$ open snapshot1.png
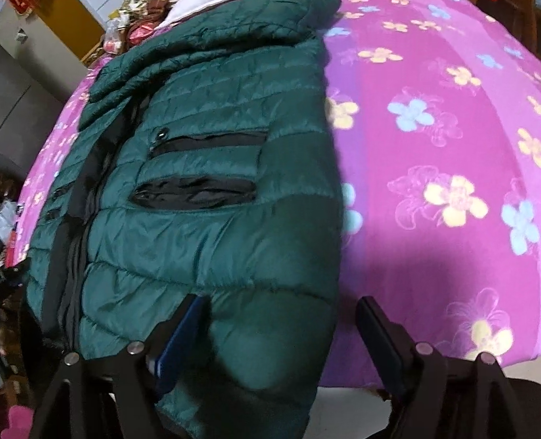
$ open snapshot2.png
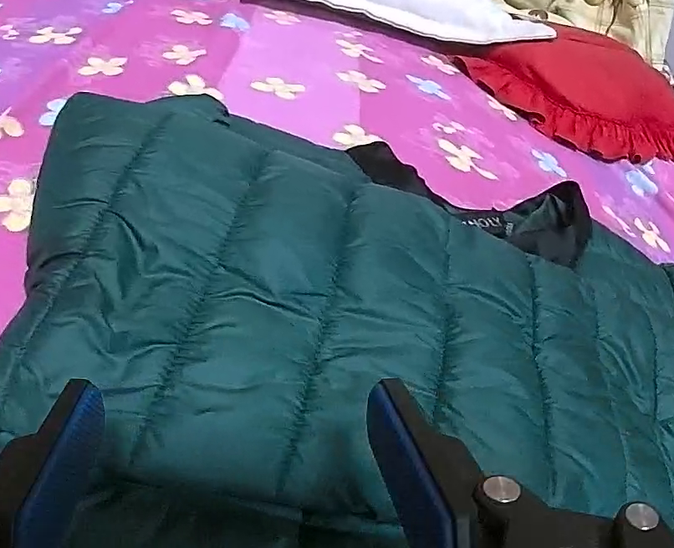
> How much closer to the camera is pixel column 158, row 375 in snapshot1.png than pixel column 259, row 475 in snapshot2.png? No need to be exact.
9 cm
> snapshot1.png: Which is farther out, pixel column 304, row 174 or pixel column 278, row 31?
Pixel column 278, row 31
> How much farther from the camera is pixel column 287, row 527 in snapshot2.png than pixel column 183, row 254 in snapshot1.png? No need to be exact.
3 cm
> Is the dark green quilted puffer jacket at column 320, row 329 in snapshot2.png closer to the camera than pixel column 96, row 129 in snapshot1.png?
Yep
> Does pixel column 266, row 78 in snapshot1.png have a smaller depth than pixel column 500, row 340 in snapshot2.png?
Yep
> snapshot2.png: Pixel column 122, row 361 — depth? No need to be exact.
16 cm
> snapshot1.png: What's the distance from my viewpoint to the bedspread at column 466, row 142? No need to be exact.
13 cm
